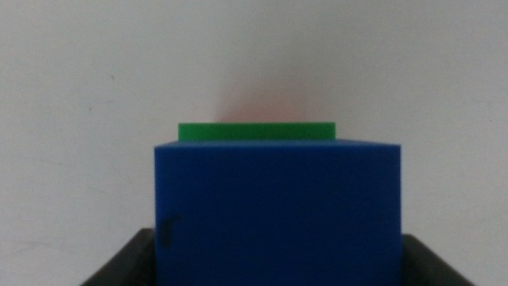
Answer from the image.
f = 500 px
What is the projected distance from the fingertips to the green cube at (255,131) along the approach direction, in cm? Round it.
roughly 14 centimeters

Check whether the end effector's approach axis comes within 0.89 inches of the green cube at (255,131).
yep

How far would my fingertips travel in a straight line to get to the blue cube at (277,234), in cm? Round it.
roughly 2 centimeters

